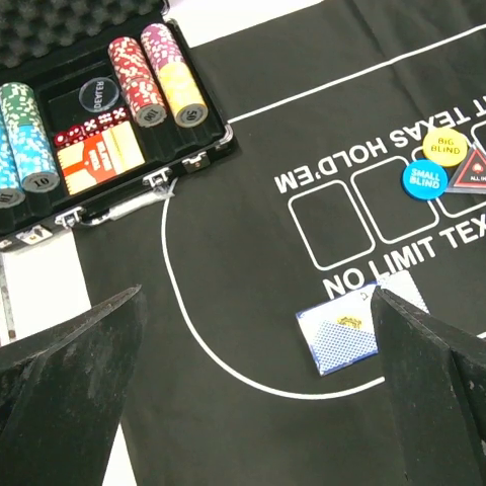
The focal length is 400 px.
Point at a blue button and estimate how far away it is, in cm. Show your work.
Location: (424, 176)
Edges: (405, 170), (445, 190)
Size in pixels = sqrt((445 - 405)^2 + (190 - 170)^2) = 45 px
Physical size: about 5.0 cm
Distance = focal length * physical size / size in pixels = 400 * 5.0 / 45 = 44.4 cm
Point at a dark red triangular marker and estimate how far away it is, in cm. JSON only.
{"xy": [478, 176], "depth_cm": 44.9}
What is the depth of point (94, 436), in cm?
10.9
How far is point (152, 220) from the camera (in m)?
0.46
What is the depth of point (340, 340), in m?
0.39
